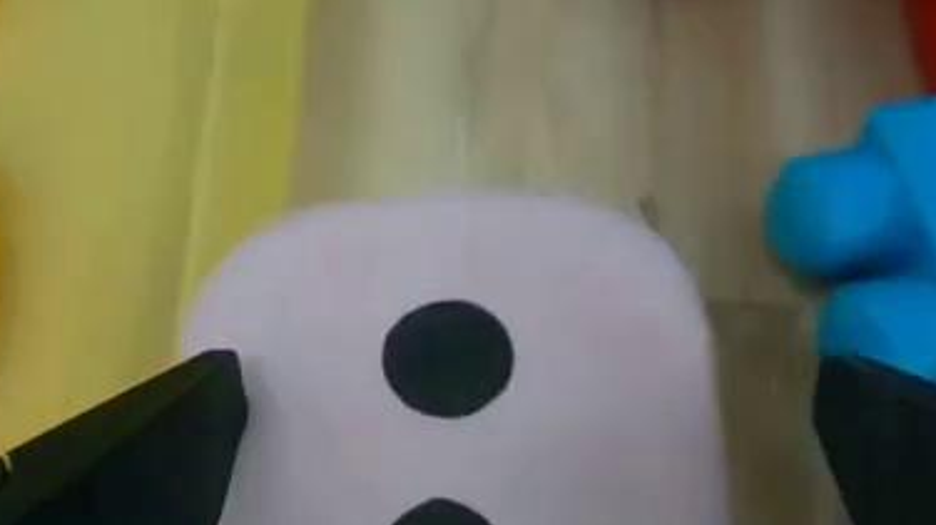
### Euclidean distance, fingertips → the pink die located at (456, 431)? Answer in a sentence.
The pink die located at (456, 431) is located 1.5 centimetres from the end effector's fingertips.

